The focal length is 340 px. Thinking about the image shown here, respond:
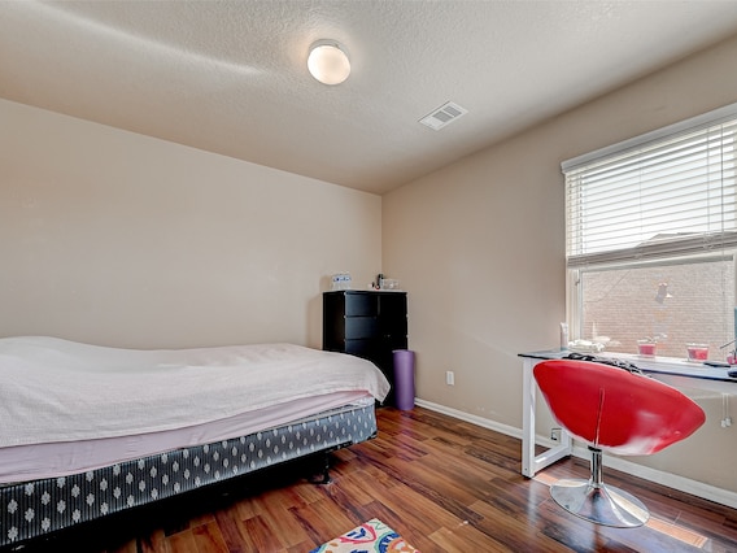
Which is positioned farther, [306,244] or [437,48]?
[306,244]

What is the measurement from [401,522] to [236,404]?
104 cm

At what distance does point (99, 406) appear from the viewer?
1505mm

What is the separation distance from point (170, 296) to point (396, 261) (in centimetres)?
237

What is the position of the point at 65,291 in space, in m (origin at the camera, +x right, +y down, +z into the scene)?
(-2.23, 0.11, 2.60)

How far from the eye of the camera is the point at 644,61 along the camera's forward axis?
6.39 ft

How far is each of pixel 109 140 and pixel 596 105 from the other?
12.2 feet

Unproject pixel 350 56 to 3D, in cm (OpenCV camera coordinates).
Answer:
(-10, -126, 195)

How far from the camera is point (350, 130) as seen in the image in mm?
2791

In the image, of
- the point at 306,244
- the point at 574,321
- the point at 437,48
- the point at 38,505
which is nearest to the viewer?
the point at 38,505

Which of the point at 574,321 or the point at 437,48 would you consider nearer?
the point at 437,48

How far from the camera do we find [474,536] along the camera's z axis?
1578mm

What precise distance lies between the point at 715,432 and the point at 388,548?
186cm

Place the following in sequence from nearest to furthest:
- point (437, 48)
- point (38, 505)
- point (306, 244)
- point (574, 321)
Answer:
1. point (38, 505)
2. point (437, 48)
3. point (574, 321)
4. point (306, 244)

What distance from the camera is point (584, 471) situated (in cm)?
212

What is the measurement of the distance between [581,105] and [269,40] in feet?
7.11

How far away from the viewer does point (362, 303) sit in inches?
142

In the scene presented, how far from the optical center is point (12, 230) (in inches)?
97.1

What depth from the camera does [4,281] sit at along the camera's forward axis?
2.42 meters

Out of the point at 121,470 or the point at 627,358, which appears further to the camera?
the point at 627,358

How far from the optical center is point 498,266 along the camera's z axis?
2.96 metres

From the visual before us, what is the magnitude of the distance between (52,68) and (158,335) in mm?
1921

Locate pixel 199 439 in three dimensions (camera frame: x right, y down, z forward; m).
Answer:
(-0.85, 0.82, 1.74)
